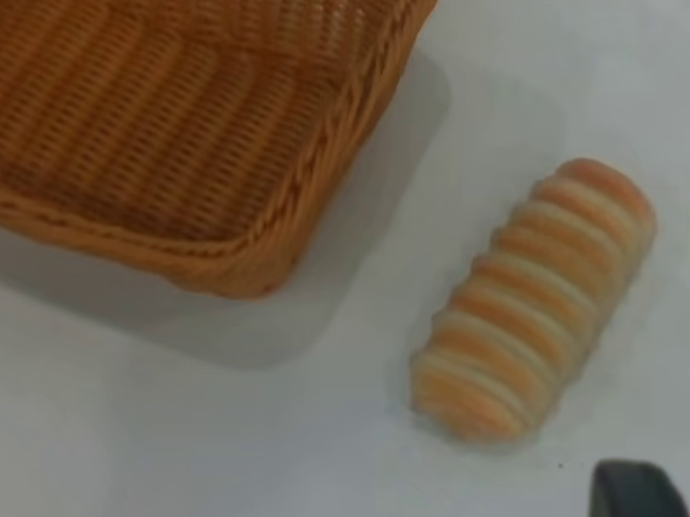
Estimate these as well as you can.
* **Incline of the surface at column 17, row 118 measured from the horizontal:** 4 deg
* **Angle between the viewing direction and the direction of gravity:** 30 deg
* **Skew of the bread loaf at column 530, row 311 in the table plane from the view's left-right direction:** 57 deg
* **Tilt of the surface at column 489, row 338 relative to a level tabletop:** 8 deg
